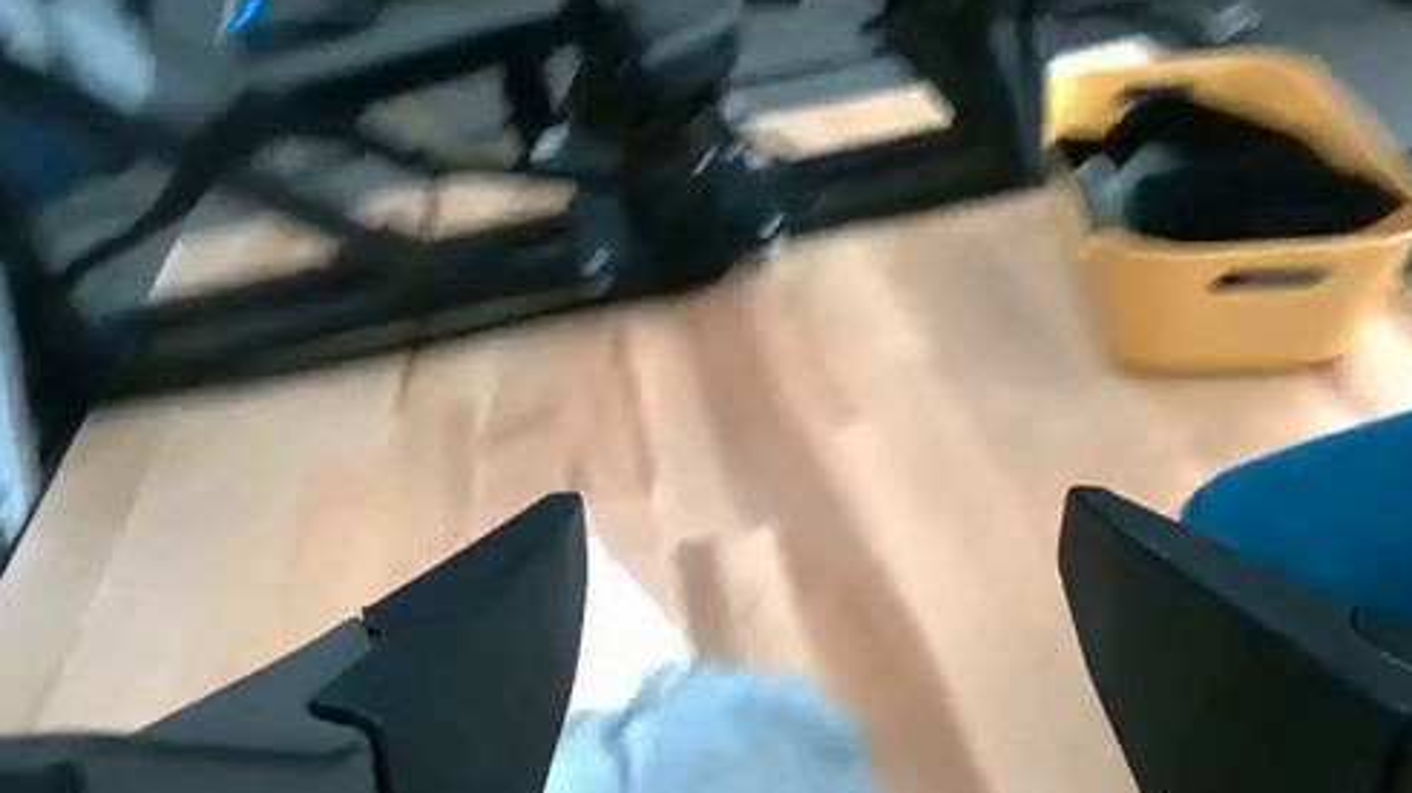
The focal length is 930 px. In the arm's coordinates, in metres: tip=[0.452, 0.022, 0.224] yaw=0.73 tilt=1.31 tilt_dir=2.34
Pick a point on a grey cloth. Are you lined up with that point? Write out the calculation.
Grey cloth: at (711, 782)
Going straight down, the gripper lands: below the picture
Error right in the picture ≈ -0.058 m
Error up in the picture ≈ 0.084 m
Picture right, in the arm's axes = (cos(yaw), sin(yaw)) = (cos(0.73), sin(0.73)) = (0.745, 0.667)
Picture up, in the arm's axes = (-sin(yaw), cos(yaw)) = (-0.667, 0.745)
Move = error right × picture right + error up × picture up = -0.058 × (0.745, 0.667) + 0.084 × (-0.667, 0.745) = (-0.099, 0.024) m
New position = tip + move = (0.452, 0.022) + (-0.099, 0.024) = (0.353, 0.046) m
Distance to move = √((-0.099)² + 0.024²) = 0.102 m
Lined up (within 0.02 m)? 0.102 ≥ 0.02, so no
